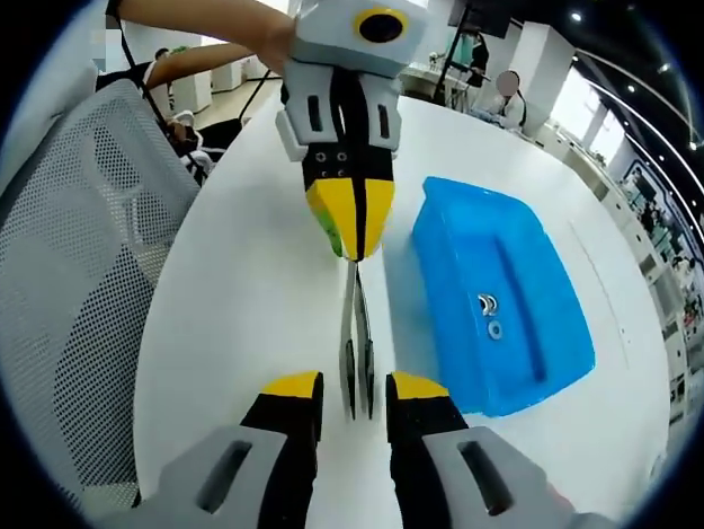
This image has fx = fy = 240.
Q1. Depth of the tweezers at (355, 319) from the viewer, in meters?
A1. 0.151 meters

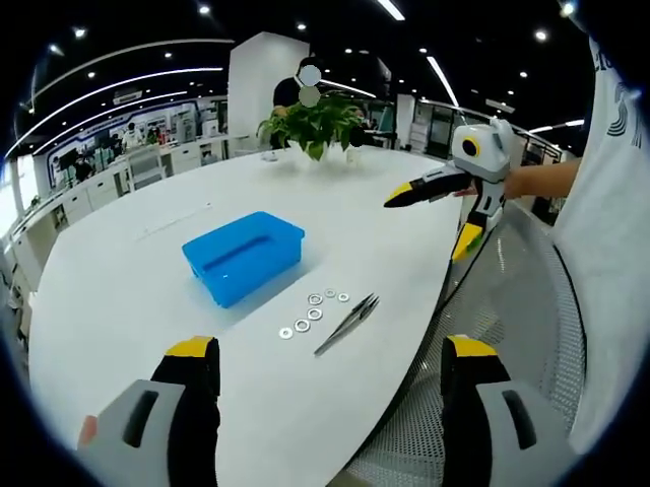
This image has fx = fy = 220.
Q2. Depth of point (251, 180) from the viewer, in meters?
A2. 0.720 meters

